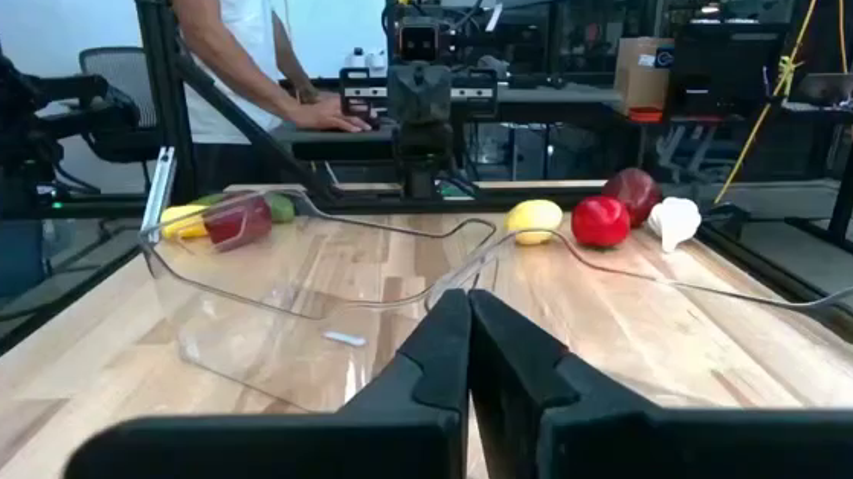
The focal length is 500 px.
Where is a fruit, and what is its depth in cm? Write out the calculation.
Location: (598, 217)
Endpoints: (571, 221), (629, 221)
Apparent span = 629 - 571 = 58 px
Actual span: about 6.9 cm
Distance from the camera = focal length * actual span / apparent span = 500 * 6.9 / 58 = 59.5 cm
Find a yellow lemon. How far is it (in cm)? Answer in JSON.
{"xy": [185, 229], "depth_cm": 64.7}
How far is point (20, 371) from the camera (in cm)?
39.2
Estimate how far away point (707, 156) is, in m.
3.220
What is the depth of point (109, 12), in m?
2.891
